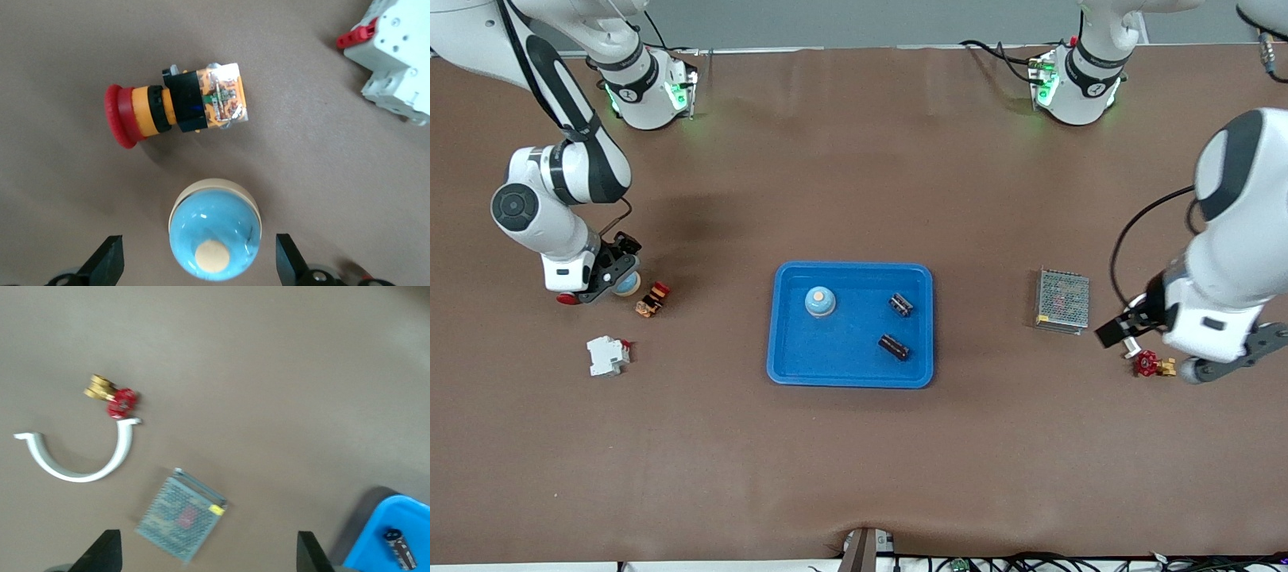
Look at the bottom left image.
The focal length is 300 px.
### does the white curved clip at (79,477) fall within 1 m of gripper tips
yes

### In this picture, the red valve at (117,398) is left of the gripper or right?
Left, judging by the image.

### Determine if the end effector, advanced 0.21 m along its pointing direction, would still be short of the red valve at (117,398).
yes

